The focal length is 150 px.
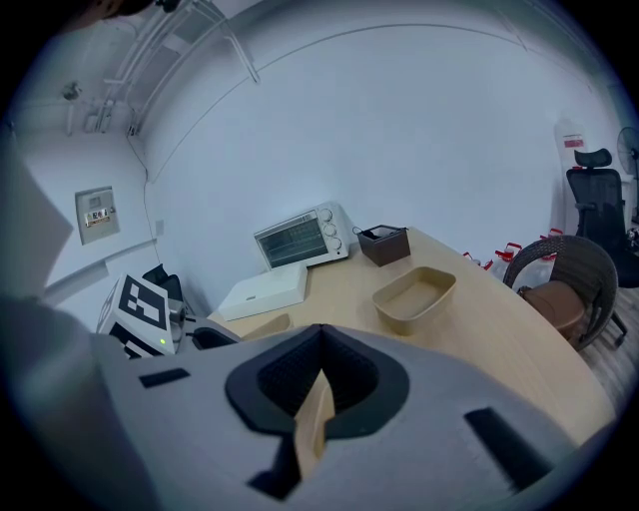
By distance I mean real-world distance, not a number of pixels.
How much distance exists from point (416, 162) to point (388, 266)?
24.56 inches

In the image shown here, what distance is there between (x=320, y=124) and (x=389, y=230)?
70.2 cm

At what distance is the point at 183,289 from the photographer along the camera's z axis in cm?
144.6

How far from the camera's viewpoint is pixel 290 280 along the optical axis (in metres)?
0.506

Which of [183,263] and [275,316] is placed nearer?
[275,316]

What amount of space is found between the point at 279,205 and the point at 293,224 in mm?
329

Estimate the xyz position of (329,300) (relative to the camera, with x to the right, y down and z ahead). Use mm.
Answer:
(24, 143, 419)

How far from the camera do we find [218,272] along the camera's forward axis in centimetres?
119.2

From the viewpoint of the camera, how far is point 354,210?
0.811 m

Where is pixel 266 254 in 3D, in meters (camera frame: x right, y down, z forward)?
(-0.283, 0.016, 0.744)

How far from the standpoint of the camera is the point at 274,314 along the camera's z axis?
17.25 inches

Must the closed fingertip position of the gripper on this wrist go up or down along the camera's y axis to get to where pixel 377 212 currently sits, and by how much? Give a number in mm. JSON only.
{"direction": "up", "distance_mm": 266}

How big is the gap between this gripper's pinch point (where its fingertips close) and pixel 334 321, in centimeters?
25.2

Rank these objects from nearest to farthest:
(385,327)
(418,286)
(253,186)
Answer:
1. (385,327)
2. (418,286)
3. (253,186)

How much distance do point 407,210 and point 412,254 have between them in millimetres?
373

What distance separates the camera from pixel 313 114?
69.1 centimetres

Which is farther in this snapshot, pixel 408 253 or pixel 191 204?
pixel 191 204

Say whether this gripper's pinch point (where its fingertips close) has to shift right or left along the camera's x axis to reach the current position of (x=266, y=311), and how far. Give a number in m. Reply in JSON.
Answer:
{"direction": "left", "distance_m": 0.178}

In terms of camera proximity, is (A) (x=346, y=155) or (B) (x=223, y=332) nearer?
(B) (x=223, y=332)

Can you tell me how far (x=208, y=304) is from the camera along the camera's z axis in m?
1.404

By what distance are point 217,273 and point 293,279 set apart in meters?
1.099

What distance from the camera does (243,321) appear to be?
17.70 inches

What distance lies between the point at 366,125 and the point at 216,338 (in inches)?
40.09

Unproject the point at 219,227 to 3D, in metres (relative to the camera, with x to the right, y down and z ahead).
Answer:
(-0.800, -0.187, 1.042)

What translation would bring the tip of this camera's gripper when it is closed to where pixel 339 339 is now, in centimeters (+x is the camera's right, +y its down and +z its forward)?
(1.8, 0.2, -2.2)

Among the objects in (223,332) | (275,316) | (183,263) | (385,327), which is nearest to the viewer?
(223,332)

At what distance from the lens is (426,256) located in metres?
0.436
